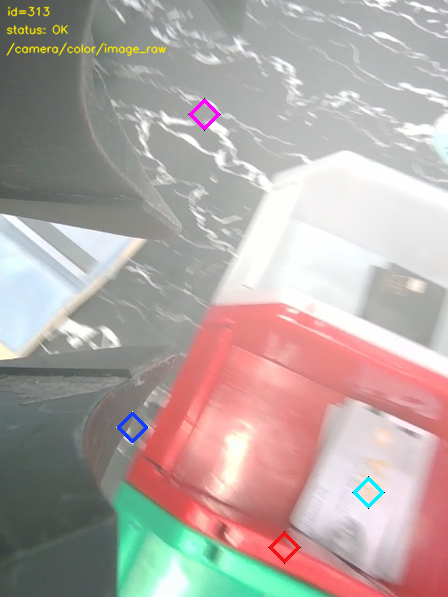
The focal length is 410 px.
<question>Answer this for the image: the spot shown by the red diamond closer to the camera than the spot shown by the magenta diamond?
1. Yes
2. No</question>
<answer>1</answer>
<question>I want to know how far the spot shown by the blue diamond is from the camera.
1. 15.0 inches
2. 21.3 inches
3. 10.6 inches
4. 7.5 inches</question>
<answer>3</answer>
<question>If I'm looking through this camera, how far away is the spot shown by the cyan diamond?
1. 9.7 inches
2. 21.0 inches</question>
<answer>1</answer>
